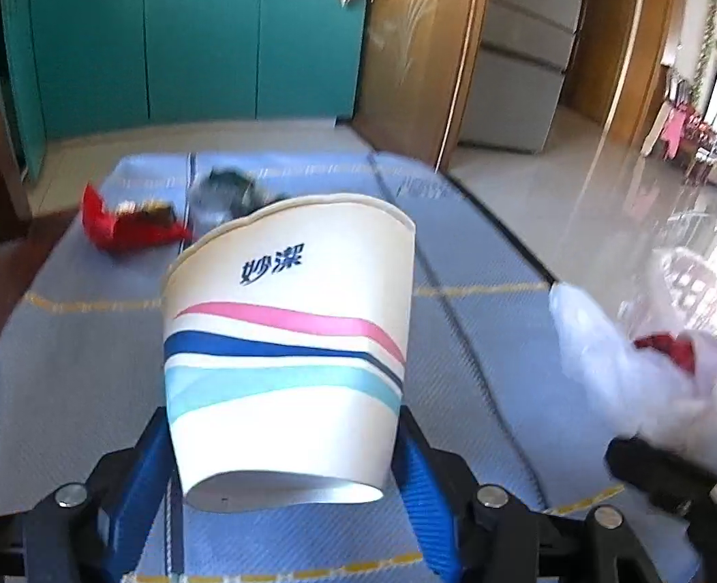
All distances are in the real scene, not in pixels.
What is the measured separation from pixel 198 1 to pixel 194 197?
1383mm

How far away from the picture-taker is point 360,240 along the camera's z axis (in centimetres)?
10.1

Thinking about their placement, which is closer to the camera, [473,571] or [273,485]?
[473,571]

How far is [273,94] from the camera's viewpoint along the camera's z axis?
1499 millimetres

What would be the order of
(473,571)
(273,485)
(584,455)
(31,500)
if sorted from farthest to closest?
(584,455) → (31,500) → (273,485) → (473,571)

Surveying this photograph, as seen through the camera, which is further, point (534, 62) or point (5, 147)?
point (534, 62)

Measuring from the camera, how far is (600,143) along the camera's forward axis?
9.698 ft

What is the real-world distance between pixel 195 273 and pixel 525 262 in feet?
0.923

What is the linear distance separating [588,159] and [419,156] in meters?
1.776

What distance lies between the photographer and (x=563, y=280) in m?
1.199

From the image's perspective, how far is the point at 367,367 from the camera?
0.302 feet

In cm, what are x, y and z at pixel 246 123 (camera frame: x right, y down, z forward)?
(-42.4, -67.6, 153.8)

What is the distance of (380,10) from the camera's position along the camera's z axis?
134.3 centimetres

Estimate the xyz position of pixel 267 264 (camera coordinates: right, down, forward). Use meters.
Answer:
(-0.021, -0.006, 0.096)

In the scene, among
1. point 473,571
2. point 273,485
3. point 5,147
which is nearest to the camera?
point 473,571

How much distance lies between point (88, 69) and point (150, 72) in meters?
0.232

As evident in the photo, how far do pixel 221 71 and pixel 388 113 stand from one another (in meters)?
0.636

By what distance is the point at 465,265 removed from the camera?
301 millimetres

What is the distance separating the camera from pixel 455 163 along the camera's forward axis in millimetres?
1688

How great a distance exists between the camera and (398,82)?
1.355 metres

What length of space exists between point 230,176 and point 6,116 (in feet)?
3.808

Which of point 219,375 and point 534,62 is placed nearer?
point 219,375

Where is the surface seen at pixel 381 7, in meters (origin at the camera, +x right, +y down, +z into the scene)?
(0.139, -1.078, 1.341)
